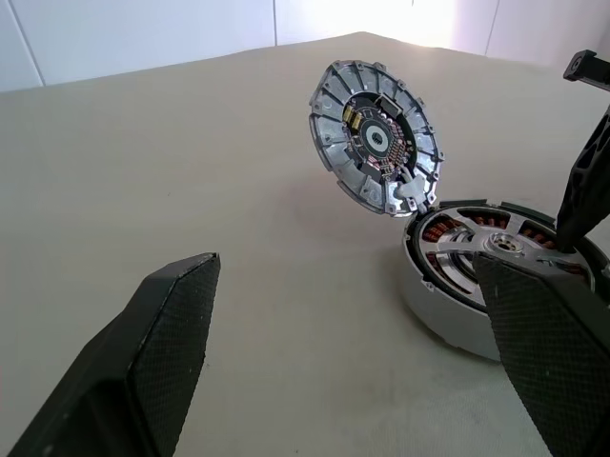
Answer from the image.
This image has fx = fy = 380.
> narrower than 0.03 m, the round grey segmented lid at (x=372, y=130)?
No.
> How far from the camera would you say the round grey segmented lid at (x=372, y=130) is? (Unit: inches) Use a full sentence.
From where the picture was taken, the round grey segmented lid at (x=372, y=130) is about 7.9 in away.
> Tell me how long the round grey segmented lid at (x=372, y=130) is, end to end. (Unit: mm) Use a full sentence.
The true length of the round grey segmented lid at (x=372, y=130), not its pixel size, is 87 mm.
